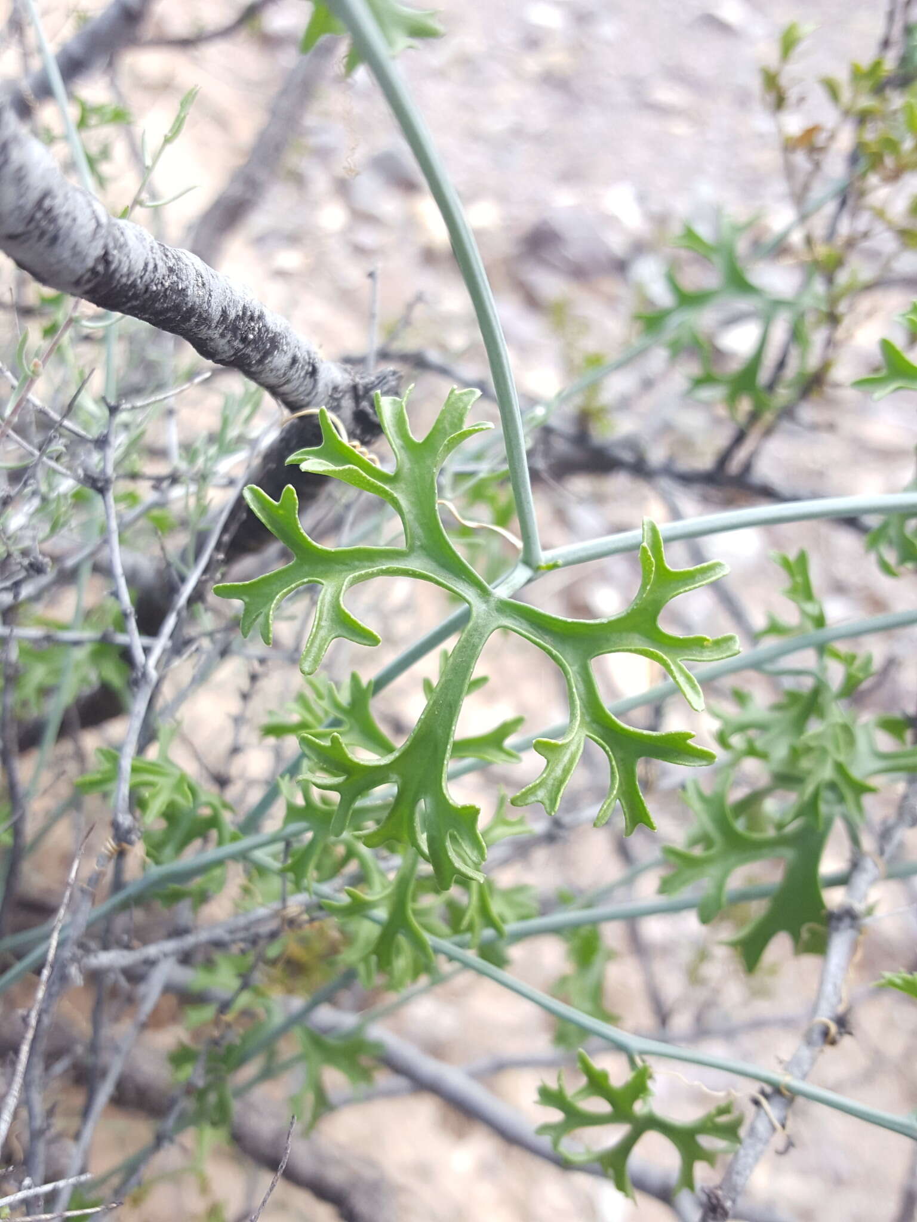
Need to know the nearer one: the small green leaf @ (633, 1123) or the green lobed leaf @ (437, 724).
the green lobed leaf
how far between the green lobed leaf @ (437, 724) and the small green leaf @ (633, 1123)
3.5 inches
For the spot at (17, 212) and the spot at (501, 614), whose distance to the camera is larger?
the spot at (501, 614)
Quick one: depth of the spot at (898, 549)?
9.6 inches
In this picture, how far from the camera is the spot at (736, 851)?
9.4 inches
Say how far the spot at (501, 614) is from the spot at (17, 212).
3.1 inches
